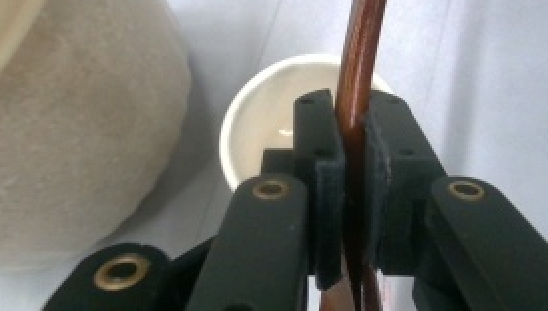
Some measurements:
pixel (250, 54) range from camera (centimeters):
24
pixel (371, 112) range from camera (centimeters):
9
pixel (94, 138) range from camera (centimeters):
15
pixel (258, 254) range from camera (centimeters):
6
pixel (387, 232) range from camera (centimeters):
8
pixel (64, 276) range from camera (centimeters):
22
